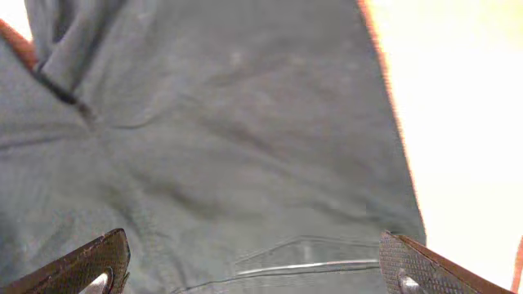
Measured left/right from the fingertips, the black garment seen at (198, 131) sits 5.5 centimetres to the left.
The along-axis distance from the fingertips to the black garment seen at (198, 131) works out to 15.2 centimetres.
